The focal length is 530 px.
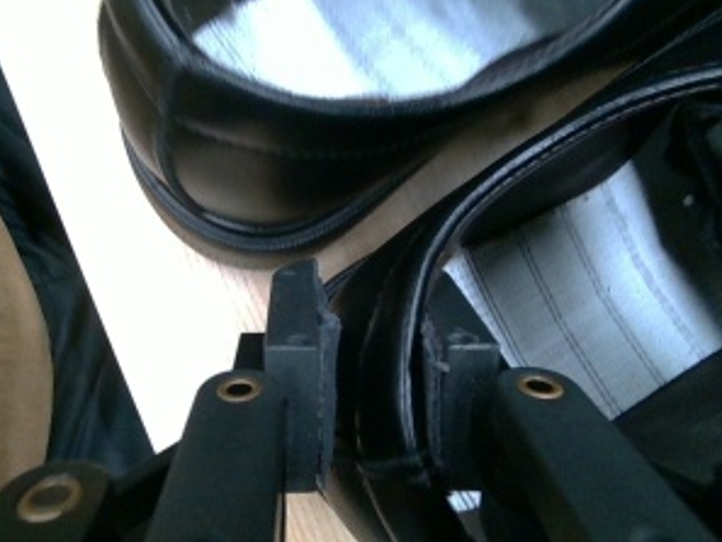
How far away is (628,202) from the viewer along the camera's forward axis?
0.19m

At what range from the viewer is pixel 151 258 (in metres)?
0.17

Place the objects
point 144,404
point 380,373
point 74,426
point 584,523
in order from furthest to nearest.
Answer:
point 74,426
point 144,404
point 380,373
point 584,523

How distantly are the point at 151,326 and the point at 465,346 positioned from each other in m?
0.13

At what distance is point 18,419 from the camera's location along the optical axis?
0.693ft

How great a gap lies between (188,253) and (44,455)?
0.13 m

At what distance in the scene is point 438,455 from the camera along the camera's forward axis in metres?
0.08

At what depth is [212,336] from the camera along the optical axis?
172 millimetres

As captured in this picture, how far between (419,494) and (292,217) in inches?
2.86

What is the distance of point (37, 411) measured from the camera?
0.713 ft

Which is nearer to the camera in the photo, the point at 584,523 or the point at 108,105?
the point at 584,523

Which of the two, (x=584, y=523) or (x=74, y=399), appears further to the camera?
(x=74, y=399)

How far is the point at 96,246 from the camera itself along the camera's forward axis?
0.558 ft

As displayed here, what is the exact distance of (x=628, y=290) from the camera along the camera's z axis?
192 millimetres

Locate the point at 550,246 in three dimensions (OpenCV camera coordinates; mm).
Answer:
(65, -8, 188)

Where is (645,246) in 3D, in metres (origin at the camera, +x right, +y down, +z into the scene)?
(0.097, -0.008, 0.191)

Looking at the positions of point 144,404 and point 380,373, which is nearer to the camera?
point 380,373

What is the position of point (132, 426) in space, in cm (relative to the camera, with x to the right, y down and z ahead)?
(-10.5, 7.2, 23.5)

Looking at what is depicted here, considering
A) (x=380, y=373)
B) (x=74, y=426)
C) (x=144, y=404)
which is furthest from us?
(x=74, y=426)

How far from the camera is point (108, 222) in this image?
0.17 m

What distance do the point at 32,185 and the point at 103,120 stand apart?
0.10 metres

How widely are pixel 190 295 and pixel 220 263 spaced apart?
1.4cm

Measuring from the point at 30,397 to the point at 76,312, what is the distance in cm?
4.2
